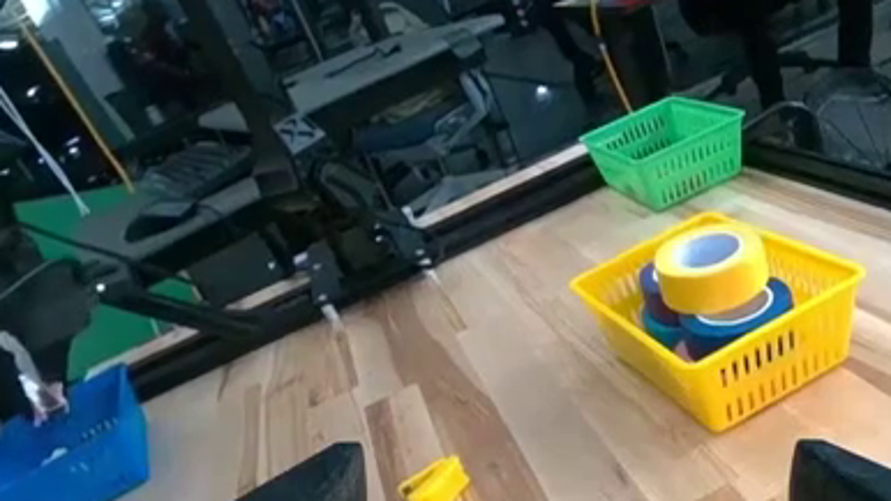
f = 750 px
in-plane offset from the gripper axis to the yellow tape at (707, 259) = right by 9.8 cm and down by 5.1 cm
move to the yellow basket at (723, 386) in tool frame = right by 9.4 cm, down by 10.0 cm and forward by 25.5 cm
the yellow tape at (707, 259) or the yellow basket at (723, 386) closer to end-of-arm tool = yellow basket
